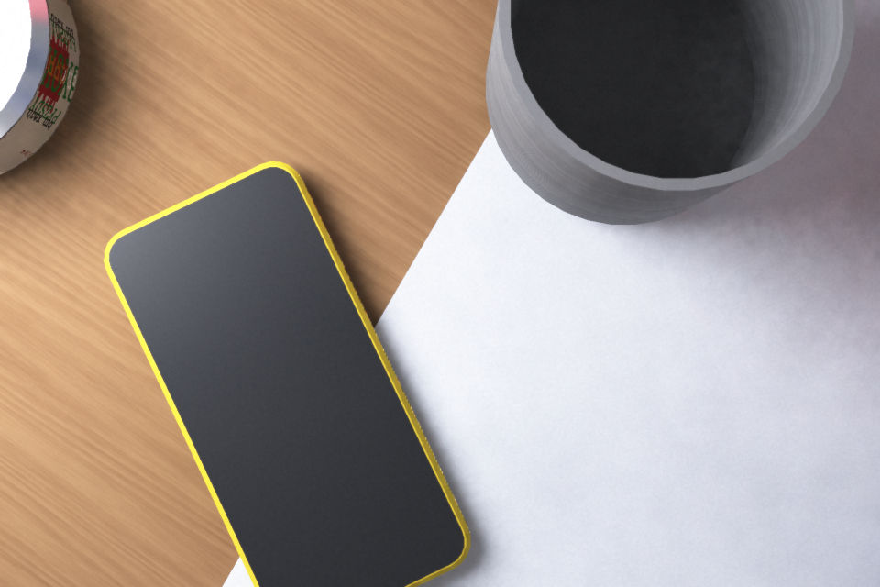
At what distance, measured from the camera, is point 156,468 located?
1.133 feet

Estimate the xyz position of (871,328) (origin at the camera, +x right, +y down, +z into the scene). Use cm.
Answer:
(14.1, 1.2, 34.5)

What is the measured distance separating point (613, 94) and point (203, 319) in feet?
0.50

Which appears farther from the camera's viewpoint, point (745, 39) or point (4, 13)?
point (745, 39)

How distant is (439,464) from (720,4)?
0.580 feet

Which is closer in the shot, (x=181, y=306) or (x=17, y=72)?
(x=17, y=72)

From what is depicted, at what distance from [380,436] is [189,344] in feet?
0.22

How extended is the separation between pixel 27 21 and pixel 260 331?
0.12 metres

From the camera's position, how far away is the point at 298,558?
33.4 centimetres

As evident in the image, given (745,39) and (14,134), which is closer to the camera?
(14,134)

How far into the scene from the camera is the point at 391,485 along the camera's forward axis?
13.18 inches

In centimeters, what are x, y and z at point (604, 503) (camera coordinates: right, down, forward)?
(5.4, 6.8, 34.3)

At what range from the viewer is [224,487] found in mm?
335

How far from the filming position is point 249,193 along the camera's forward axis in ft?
1.11

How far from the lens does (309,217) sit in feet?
1.11

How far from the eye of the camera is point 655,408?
34.4 centimetres

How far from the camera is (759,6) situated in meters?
0.33

